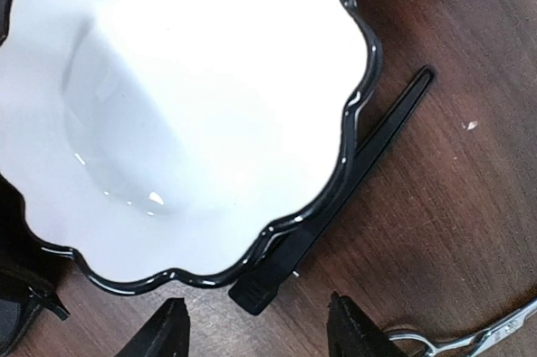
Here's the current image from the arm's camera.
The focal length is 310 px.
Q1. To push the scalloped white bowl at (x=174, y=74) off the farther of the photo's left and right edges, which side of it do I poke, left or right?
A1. Left.

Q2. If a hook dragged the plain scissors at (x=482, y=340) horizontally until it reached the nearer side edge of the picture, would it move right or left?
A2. Right.

